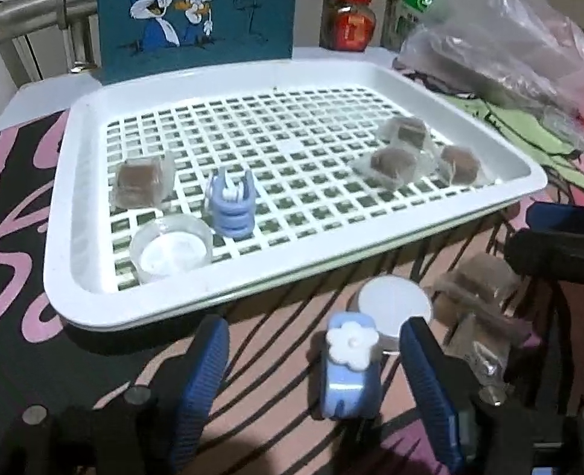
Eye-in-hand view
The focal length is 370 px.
camera depth of the white flower	13.3 centimetres
the spot at (61,339)–the spot at (209,372) distance	10.0 centimetres
white slotted tray position in the image	(470,205)
straight-line distance the spot at (214,161) to the white round lid near (395,302)	15.1 centimetres
